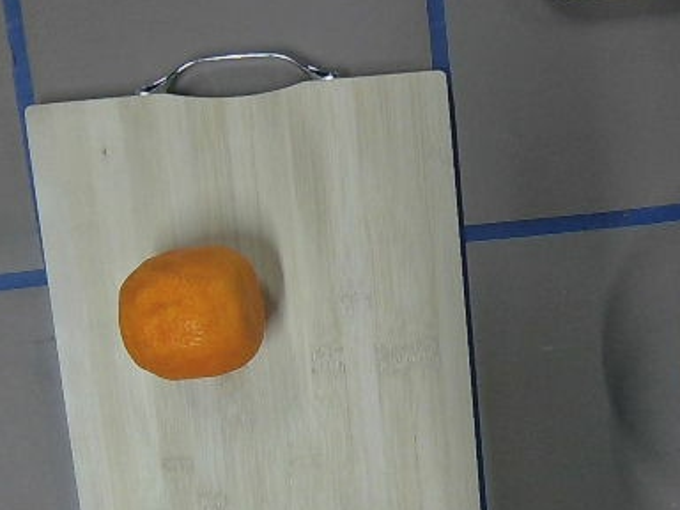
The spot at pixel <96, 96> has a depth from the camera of four hundred ninety-eight millimetres.
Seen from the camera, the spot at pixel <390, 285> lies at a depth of four hundred eighty-four millimetres.
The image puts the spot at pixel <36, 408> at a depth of five hundred twenty millimetres.
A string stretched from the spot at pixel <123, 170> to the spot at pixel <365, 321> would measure one hundred sixty-six millimetres.
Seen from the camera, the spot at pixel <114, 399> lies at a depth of five hundred six millimetres.
